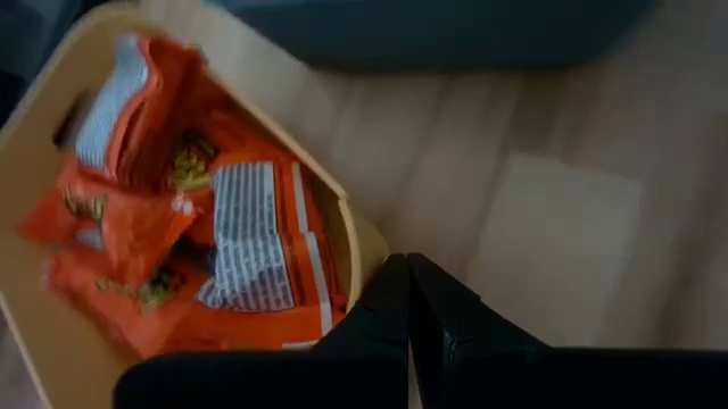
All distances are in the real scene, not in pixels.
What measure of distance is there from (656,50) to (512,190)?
0.063m

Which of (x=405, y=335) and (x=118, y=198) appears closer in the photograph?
(x=405, y=335)

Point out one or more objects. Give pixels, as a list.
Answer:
- yellow bin (46,183)

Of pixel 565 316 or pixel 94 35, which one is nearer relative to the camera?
pixel 565 316

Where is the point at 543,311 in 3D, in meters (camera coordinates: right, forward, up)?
(0.056, 0.117, -0.033)

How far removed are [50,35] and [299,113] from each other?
0.179m

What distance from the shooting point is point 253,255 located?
12.1 cm

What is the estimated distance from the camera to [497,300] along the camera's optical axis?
122 mm

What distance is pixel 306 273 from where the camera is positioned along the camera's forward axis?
0.123 metres

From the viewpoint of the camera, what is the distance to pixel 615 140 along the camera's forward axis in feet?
0.385

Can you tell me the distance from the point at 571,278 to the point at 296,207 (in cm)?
9.2

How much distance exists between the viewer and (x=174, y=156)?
0.465 ft

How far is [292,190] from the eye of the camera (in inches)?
5.06

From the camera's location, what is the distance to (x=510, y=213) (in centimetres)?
12.5

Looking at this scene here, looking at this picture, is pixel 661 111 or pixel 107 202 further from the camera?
pixel 107 202

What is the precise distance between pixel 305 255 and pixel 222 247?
28 millimetres

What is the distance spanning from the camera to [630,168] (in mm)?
115

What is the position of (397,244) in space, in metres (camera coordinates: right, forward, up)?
(0.011, 0.137, -0.014)
